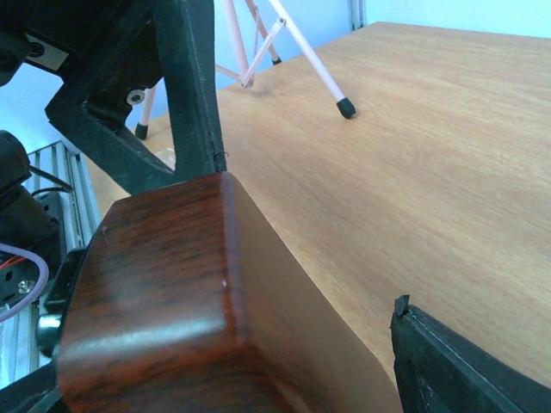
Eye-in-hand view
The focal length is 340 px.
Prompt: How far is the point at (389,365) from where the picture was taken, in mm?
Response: 217 mm.

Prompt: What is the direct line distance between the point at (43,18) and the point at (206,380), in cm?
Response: 11.7 cm.

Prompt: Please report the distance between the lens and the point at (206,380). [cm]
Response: 4.5 cm.

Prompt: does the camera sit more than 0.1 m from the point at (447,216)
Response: Yes.

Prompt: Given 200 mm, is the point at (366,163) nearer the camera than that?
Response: No.

